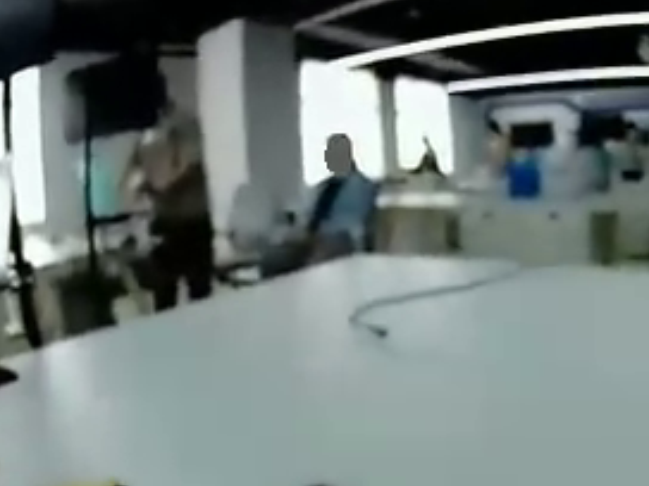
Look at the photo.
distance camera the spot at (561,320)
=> 68.3 cm
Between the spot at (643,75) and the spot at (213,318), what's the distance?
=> 459.2 cm
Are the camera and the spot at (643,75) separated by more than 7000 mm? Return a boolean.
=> False
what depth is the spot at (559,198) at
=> 292.9 cm
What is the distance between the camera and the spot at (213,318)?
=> 88.8 cm
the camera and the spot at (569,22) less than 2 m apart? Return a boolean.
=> False
